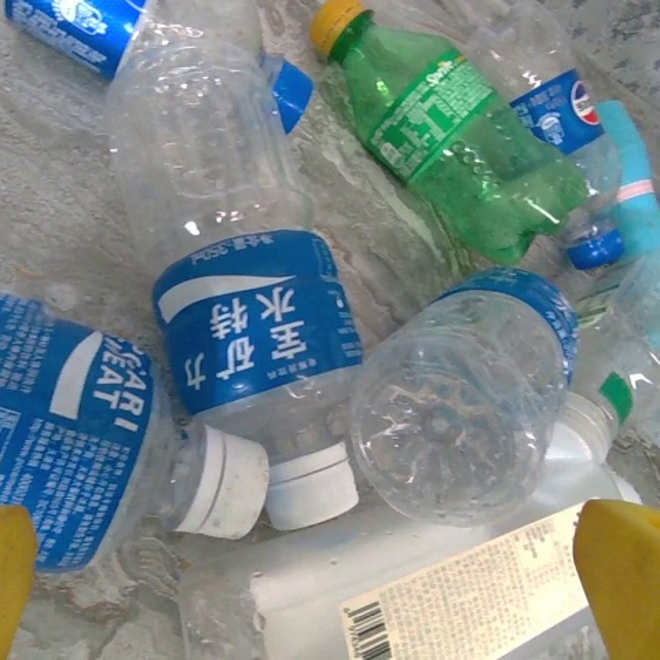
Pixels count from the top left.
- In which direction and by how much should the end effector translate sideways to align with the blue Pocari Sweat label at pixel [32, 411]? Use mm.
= left 58
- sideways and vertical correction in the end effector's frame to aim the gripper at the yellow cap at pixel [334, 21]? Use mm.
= right 16, up 96
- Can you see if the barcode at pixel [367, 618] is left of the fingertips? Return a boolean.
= false
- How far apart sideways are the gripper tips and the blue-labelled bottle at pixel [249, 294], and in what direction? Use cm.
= left 1.5
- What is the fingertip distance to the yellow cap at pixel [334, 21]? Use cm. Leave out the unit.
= 25.6
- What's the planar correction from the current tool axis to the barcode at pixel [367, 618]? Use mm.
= right 18, down 62
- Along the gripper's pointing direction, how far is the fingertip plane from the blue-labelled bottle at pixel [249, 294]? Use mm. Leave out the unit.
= 77
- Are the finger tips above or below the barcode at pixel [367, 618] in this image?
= above
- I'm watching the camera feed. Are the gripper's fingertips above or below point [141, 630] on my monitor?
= above
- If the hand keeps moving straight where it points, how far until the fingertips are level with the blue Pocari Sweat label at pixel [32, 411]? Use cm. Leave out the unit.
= 2.8
